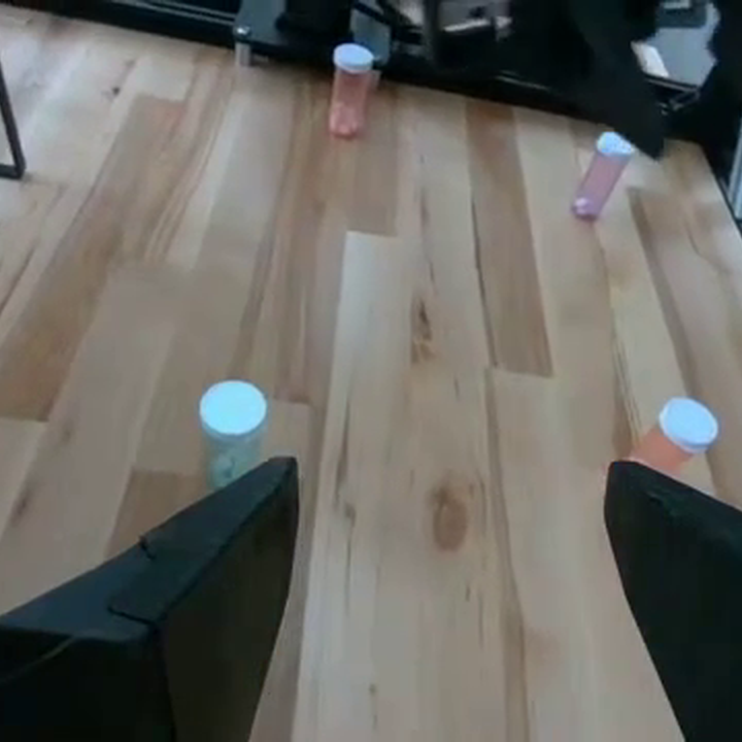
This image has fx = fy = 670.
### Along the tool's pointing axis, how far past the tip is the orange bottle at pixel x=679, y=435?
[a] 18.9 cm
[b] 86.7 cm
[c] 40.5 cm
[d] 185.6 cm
[a] 18.9 cm

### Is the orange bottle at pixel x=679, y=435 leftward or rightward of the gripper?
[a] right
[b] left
[a] right

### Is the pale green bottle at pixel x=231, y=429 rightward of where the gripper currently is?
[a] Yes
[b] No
[b] No

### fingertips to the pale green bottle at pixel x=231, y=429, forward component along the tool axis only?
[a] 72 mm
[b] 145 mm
[b] 145 mm

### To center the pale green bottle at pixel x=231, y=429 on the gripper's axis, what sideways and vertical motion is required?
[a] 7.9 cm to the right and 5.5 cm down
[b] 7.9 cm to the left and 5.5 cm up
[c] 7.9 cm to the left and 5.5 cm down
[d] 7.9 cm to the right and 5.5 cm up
[c] 7.9 cm to the left and 5.5 cm down

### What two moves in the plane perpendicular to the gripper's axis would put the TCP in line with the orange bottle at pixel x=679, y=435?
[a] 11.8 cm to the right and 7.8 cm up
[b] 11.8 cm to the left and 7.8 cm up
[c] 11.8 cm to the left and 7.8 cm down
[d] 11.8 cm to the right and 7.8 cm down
[d] 11.8 cm to the right and 7.8 cm down

